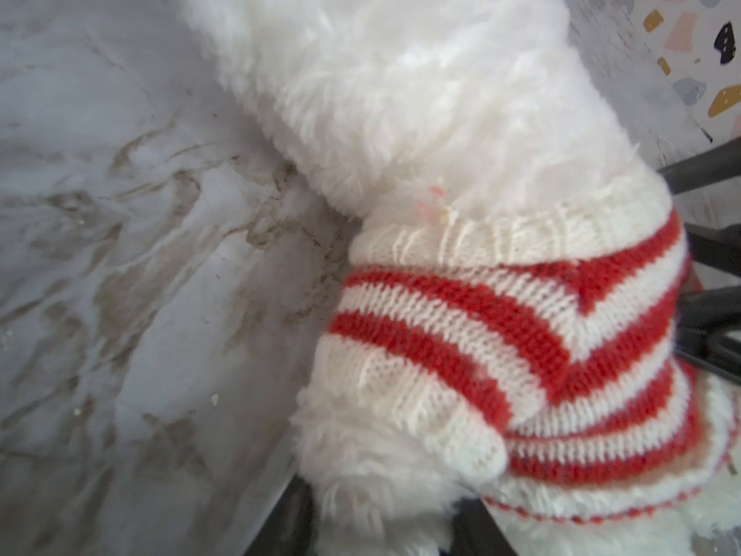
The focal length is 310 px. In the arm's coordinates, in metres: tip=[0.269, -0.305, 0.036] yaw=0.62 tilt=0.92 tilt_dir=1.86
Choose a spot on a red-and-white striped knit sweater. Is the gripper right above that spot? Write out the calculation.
Red-and-white striped knit sweater: at (524, 357)
Going straight down, the gripper lands at: (375, 473)
Gap right in the image ≈ 0.013 m
Gap up in the image ≈ 0.024 m
Image right, in the arm's axes = (cos(yaw), sin(yaw)) = (cos(0.62), sin(0.62)) = (0.814, 0.581)
Image up, in the arm's axes = (-sin(yaw), cos(yaw)) = (-0.581, 0.814)
Move = gap right × image right + gap up × image up = 0.013 × (0.814, 0.581) + 0.024 × (-0.581, 0.814) = (-0.003, 0.027) m
Target = tip + move = (0.269, -0.305) + (-0.003, 0.027) = (0.266, -0.278) m
Distance to move = √((-0.003)² + 0.027²) = 0.027 m
Lined up (within 0.02 m)? 0.027 ≥ 0.02, so no
